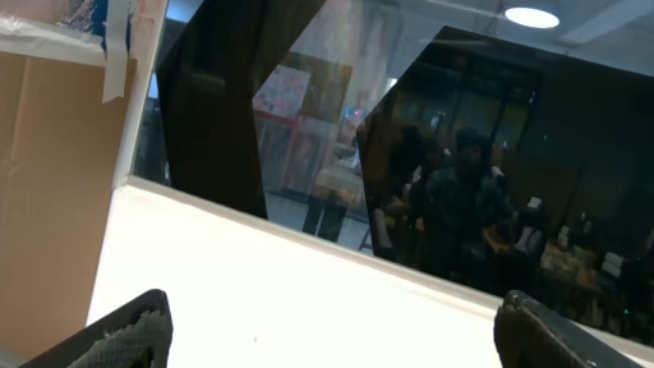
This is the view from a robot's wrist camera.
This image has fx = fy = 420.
the spot at x=589, y=3 depth value:
25.3 in.
the spot at x=12, y=214 distance from lens:
23.4 in.
viewer distance to the spot at x=295, y=366:
30.6 in.
dist the spot at x=608, y=193 to the spot at x=295, y=366:
24.4 in.
Euclidean the spot at x=493, y=18–the spot at x=208, y=15:
19.9 in.
depth of the spot at x=208, y=15:
29.8 in.
